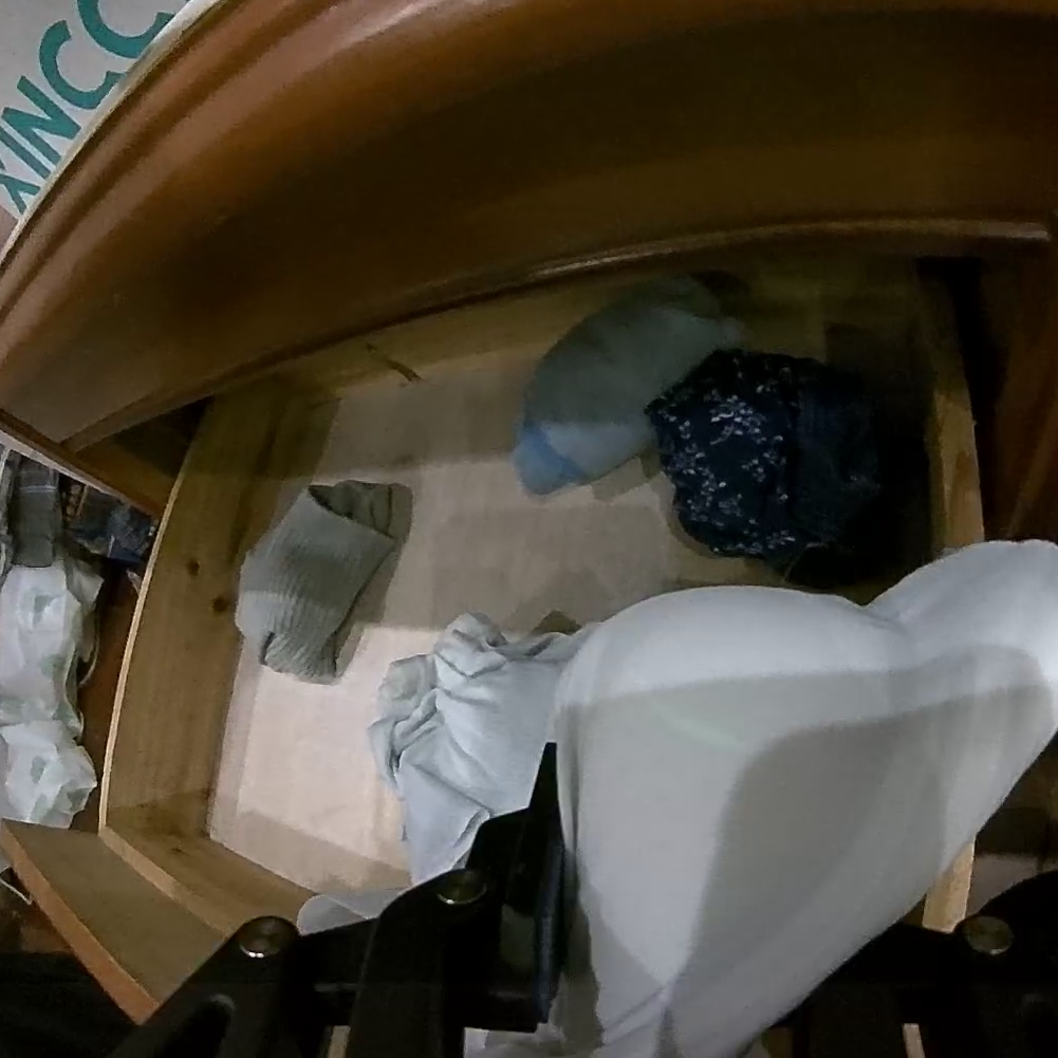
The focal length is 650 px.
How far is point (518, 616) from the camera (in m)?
0.263
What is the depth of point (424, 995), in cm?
5.8
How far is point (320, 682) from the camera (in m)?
0.291
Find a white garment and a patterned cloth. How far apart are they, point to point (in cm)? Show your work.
White garment: at (461, 728), depth ≈ 20.8 cm
Patterned cloth: at (766, 442), depth ≈ 20.2 cm
Offset in the image plane ≈ 13.6 cm
Depth offset = 20.8 - 20.2 = 0.6 cm
Distance = √(offset in the image plane² + depth offset²) = √(13.6² + 0.6²) = 13.6 cm
